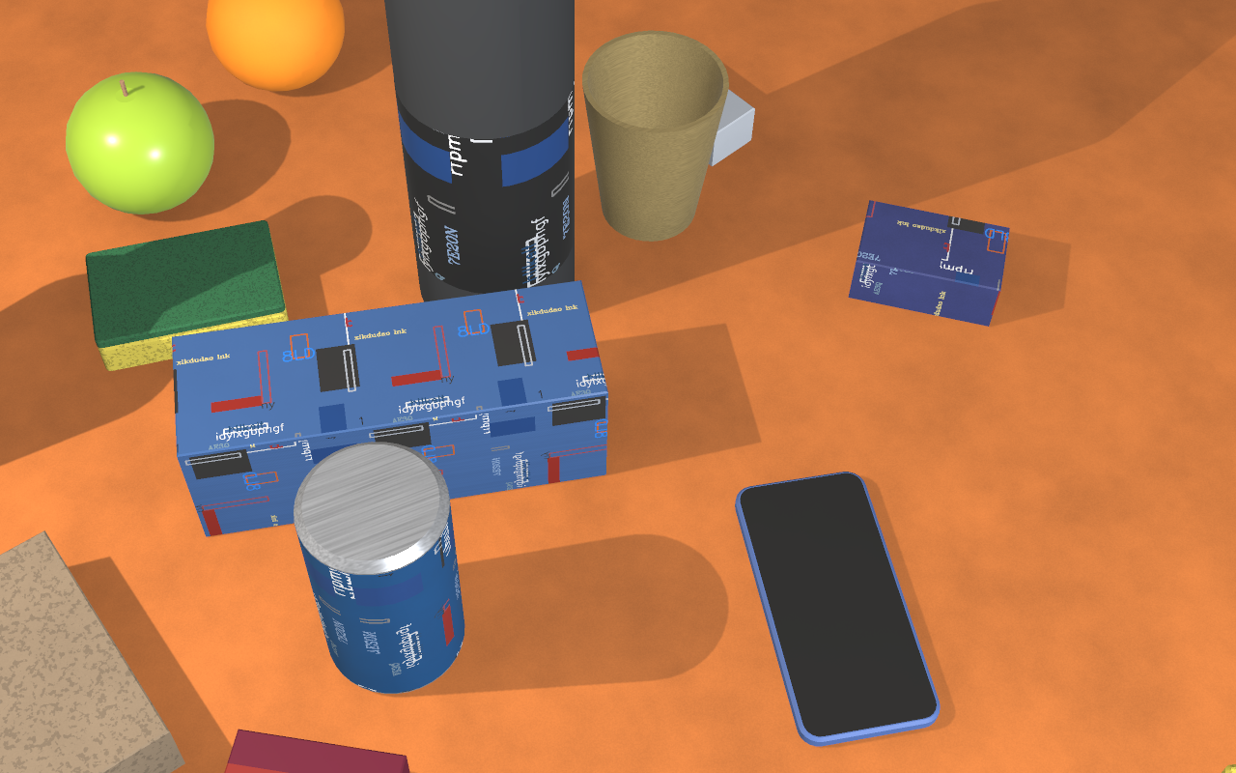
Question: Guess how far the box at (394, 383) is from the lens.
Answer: 30.4 in.

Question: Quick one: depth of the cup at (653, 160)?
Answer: 33.9 in.

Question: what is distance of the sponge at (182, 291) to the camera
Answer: 34.0 in.

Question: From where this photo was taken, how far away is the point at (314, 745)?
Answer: 27.9 in.

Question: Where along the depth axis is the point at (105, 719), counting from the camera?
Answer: 27.8 in.

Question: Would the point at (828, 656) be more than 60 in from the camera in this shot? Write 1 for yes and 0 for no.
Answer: 0

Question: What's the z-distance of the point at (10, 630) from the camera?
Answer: 28.8 in.

